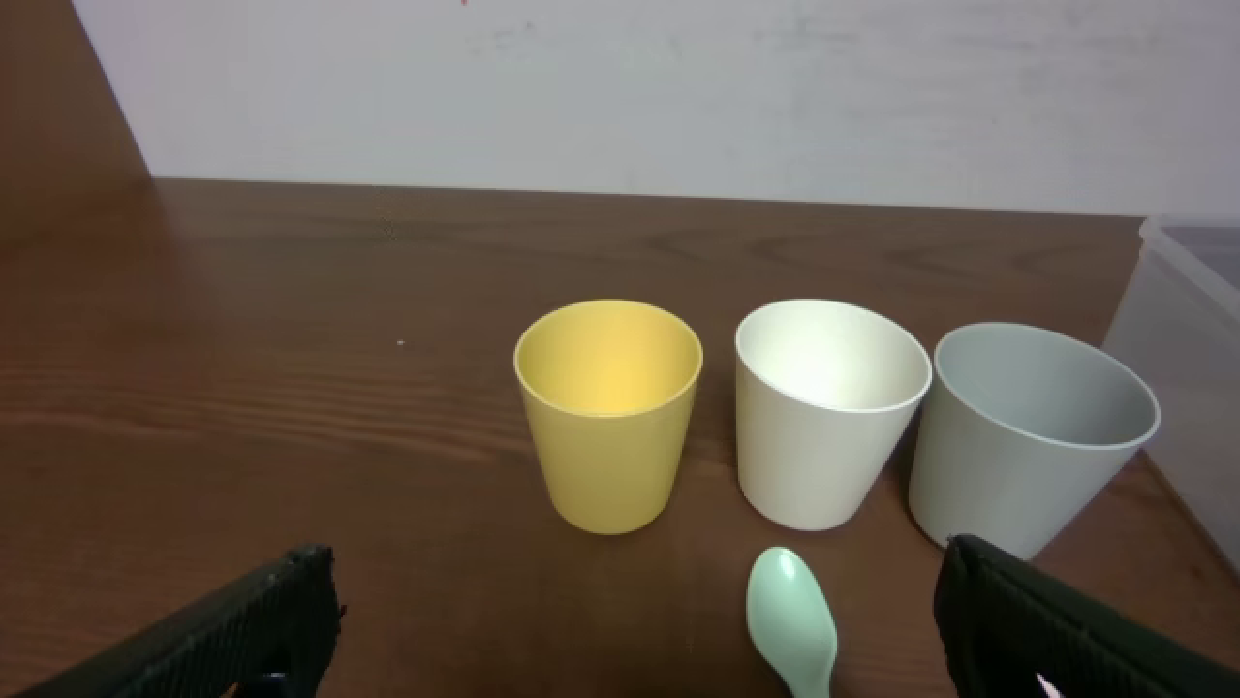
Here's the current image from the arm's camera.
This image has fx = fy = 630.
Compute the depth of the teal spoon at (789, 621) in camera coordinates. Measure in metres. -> 0.238 metres
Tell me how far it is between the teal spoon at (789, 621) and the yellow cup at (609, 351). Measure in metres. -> 0.135 metres
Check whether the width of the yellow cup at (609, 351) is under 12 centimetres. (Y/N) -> Y
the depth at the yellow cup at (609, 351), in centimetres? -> 29.3 centimetres
